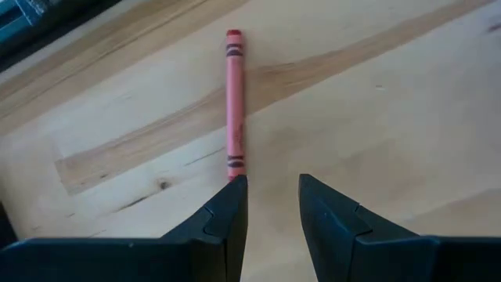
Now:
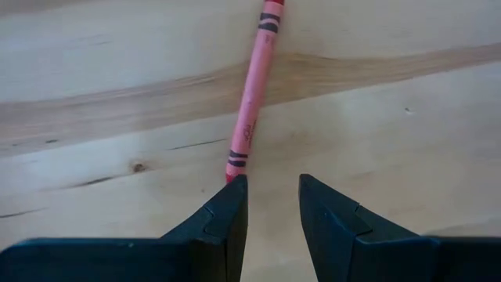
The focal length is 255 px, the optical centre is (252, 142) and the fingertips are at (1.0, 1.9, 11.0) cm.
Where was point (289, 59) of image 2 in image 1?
[259, 73]
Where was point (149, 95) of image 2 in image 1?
[162, 126]
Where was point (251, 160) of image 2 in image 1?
[247, 161]
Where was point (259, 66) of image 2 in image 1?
[234, 84]
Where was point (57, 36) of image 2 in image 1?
[99, 102]
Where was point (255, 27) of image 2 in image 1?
[225, 56]
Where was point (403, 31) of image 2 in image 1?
[347, 24]
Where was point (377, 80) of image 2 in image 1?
[339, 68]
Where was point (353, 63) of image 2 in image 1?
[313, 60]
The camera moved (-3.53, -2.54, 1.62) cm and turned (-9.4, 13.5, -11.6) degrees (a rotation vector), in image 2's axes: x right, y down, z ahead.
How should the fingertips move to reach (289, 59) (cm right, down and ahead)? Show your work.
Match in image 1: (259, 73)
Lens distortion: small
Corrected for the turn = (259, 73) rotated by (9.4, -13.5, 11.6) degrees = (216, 21)
Parallax in x = 216 - 289 = -73 px
Pixels from centre = 216 - 252 = -36 px
Depth = (focal length * move right - pixels from centre * move ahead) / parallax = (255 * (-3.53) - (-36) * 1.62) / (-73) = (-900.15 - (-58.32)) / (-73) = -841.83 / (-73) = 11.5 cm
Right of the camera = (x - centre x) * depth / focal length = (289 - 252) * 11.5 / 255 = 1.7 cm
Down from the camera = (y - centre y) * depth / focal length = (59 - 142) * 11.5 / 255 = -3.7 cm
Offset = (right, down, depth) - fingertips = (1.7, -3.7, 11.5) - (1.0, 1.9, 11.0) = (0.7, -5.6, 0.5) cm
Between the fingers? no
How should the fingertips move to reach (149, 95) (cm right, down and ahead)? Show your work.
Match in image 1: (162, 126)
Lens distortion: small
Corrected for the turn = (162, 126) rotated by (9.4, -13.5, 11.6) degrees = (93, 51)
Parallax in x = 93 - 149 = -56 px
Pixels from centre = 93 - 252 = -159 px
Depth = (focal length * move right - pixels from centre * move ahead) / parallax = (255 * (-3.53) - (-159) * 1.62) / (-56) = (-900.15 - (-257.58)) / (-56) = -642.57 / (-56) = 11.5 cm
Right of the camera = (x - centre x) * depth / focal length = (149 - 252) * 11.5 / 255 = -4.6 cm
Down from the camera = (y - centre y) * depth / focal length = (95 - 142) * 11.5 / 255 = -2.1 cm
Offset = (right, down, depth) - fingertips = (-4.6, -2.1, 11.5) - (1.0, 1.9, 11.0) = (-5.6, -4.0, 0.5) cm
Between the fingers? no
